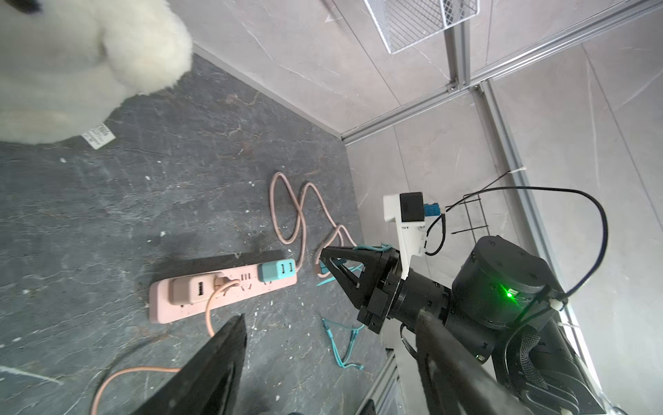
If the items were numbered upward starting from the bottom of the picture, which of the white plush toy at (86, 54) or the pink power strip at (166, 312) gets the smaller number? Answer in JSON.
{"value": "the pink power strip"}
In normalised coordinates running from -1 at the right edge to +1 at the left edge, is the white plush toy at (86, 54)'s horizontal coordinate negative or positive? Answer in JSON.
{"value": "positive"}
